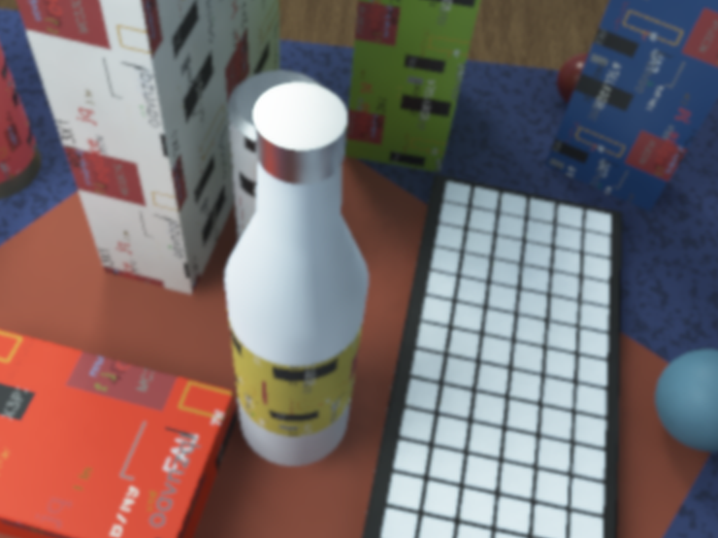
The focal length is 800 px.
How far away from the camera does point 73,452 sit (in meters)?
0.391

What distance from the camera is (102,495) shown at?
0.380 meters

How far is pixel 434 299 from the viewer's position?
48.1cm

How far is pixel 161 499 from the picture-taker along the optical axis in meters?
0.381

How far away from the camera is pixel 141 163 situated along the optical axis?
40.0 cm

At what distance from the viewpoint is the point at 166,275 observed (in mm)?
479

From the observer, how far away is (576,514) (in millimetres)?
411

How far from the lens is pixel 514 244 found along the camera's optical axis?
1.676 feet

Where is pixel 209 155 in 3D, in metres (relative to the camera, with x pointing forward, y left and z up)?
(0.455, 0.084, 0.064)

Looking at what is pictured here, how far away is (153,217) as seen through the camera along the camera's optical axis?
434mm

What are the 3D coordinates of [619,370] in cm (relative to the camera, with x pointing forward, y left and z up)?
(48.3, -15.9, -6.2)
